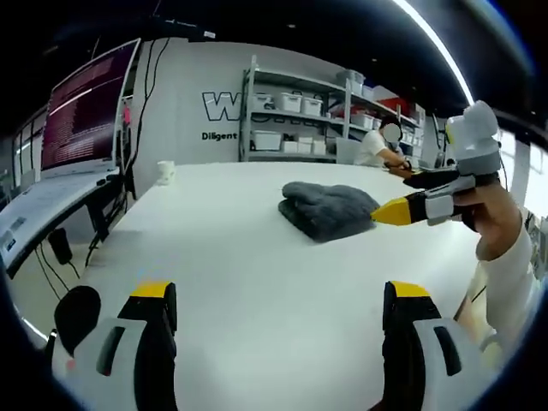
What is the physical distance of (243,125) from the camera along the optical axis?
96.61 inches

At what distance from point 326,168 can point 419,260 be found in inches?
37.13

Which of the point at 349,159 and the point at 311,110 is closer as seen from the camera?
the point at 349,159

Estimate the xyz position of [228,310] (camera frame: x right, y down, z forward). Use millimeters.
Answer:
(-53, 114, 168)

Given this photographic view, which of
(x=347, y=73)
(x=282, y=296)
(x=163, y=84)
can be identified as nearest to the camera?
(x=282, y=296)

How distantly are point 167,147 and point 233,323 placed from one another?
272.3 cm

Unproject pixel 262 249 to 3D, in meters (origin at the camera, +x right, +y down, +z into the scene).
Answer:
(-0.024, 0.071, 0.284)

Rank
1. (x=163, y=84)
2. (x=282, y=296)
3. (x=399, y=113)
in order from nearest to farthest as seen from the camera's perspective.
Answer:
(x=282, y=296), (x=163, y=84), (x=399, y=113)

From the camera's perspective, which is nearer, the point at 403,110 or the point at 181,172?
the point at 181,172

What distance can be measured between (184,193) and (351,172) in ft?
3.150

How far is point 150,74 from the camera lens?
1.582 metres

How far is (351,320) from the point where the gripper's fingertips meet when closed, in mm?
118

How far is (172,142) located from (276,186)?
233.2 centimetres

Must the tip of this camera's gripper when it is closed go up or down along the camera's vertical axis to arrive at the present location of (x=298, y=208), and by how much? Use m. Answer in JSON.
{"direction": "up", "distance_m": 0.044}

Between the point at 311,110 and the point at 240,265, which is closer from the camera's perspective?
the point at 240,265

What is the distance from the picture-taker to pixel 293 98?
6.672 ft

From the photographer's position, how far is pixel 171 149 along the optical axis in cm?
222.9

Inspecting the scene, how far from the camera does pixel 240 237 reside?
313 mm

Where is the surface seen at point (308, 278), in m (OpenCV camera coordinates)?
(0.042, 0.098, 0.226)

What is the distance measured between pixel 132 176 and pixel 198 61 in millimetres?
1989

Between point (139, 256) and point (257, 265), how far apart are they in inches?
7.62

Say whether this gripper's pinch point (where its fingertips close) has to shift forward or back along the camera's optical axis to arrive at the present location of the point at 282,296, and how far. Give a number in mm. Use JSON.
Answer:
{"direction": "forward", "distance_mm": 70}

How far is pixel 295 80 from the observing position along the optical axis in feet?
6.930

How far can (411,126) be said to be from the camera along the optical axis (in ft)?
11.338

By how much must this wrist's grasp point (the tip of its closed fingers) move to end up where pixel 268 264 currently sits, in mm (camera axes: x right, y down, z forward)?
(-10, 34, 127)

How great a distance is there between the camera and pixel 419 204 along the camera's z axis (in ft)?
0.481

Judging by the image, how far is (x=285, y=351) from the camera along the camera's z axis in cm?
12.7
